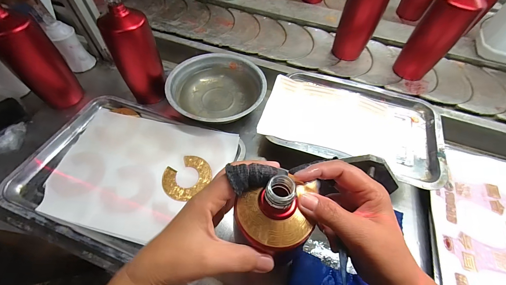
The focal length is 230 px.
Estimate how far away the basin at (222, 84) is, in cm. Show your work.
Opposite edges: (164, 88), (266, 88)
Actual size ~ 21.7 cm
Size in pixels = 266 - 164 = 102 px
Distance = focal length * actual size / size in pixels = 230 * 21.7 / 102 = 48.9 cm
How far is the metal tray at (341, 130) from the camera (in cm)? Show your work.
Opposite edges: (261, 113), (448, 170)
Actual size ~ 37.7 cm
Size in pixels = sqrt((448 - 261)**2 + (170 - 113)**2) = 195 px
Distance = focal length * actual size / size in pixels = 230 * 37.7 / 195 = 44.5 cm
